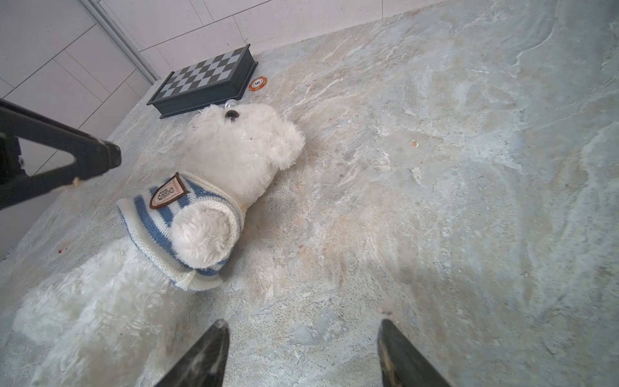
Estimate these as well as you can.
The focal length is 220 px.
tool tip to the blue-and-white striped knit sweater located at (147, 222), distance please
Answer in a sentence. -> The distance separating the blue-and-white striped knit sweater from the fingertips is 17.2cm.
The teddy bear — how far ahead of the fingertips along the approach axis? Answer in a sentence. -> Moving straight along its axis, the tool tip reaches the level of the teddy bear after 6.7cm.
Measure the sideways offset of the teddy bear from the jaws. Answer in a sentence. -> The left-right offset of the teddy bear with respect to the end effector is 16.4cm to the left.
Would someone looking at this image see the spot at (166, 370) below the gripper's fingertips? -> Yes.
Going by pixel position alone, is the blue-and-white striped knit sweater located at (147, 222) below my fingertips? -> No.
